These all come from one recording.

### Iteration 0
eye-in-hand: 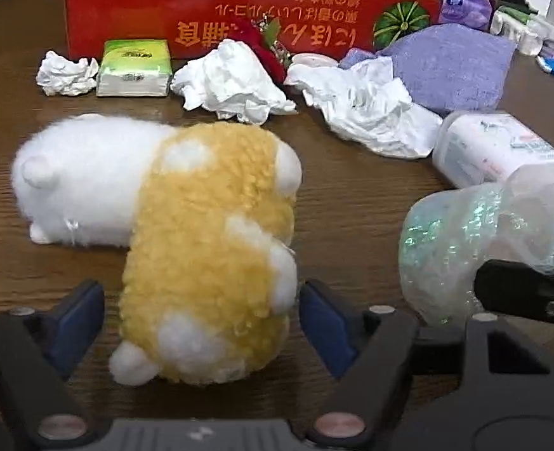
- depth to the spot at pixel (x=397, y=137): 28.1 cm
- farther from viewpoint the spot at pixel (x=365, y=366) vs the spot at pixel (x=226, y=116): the spot at pixel (x=226, y=116)
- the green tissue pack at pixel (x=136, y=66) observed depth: 29.3 cm

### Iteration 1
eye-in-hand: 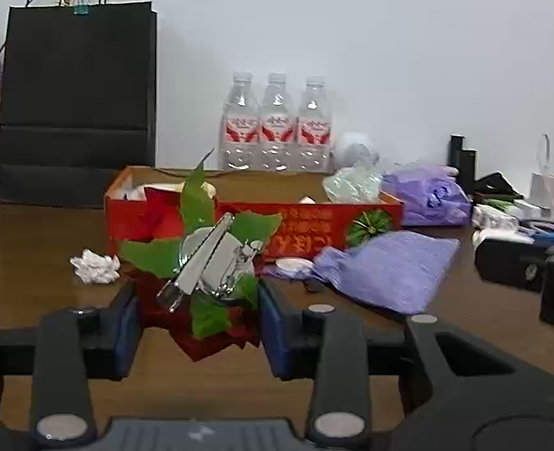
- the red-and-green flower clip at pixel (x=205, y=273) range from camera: 13.5 cm
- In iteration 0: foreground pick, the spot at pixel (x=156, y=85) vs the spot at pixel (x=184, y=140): the spot at pixel (x=184, y=140)
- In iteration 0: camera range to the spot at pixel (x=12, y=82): 29.8 cm
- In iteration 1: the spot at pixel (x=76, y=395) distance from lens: 6.7 cm
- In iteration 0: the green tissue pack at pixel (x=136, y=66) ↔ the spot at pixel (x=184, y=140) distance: 16.5 cm
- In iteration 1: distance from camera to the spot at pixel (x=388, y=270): 40.4 cm
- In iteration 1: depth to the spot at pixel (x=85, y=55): 64.5 cm
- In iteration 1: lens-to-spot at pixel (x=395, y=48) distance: 82.2 cm
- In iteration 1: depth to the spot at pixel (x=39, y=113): 65.3 cm
